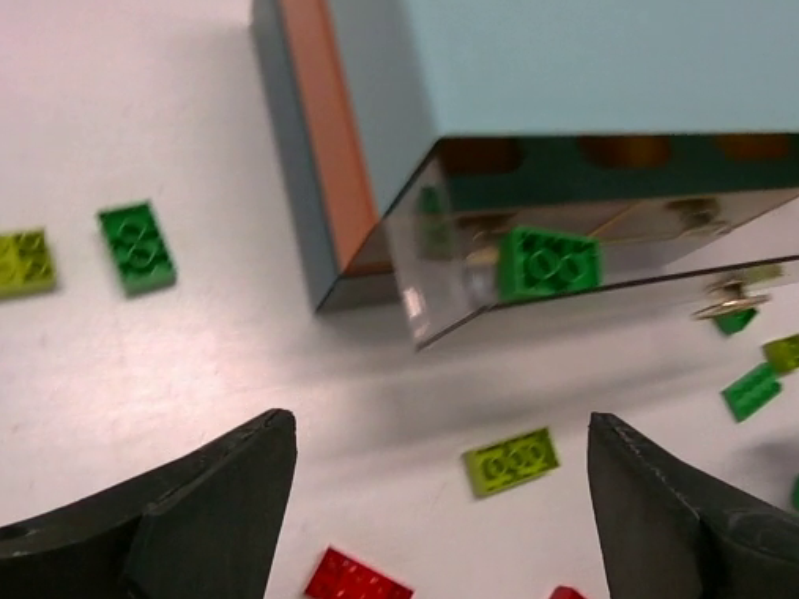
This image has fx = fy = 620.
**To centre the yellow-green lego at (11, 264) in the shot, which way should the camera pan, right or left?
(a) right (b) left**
b

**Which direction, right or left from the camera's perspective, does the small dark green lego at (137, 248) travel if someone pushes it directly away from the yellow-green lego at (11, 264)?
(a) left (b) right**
b

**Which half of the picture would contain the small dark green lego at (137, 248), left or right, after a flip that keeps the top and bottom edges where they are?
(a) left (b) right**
b

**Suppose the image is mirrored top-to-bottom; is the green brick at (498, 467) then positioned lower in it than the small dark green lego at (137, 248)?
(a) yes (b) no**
b

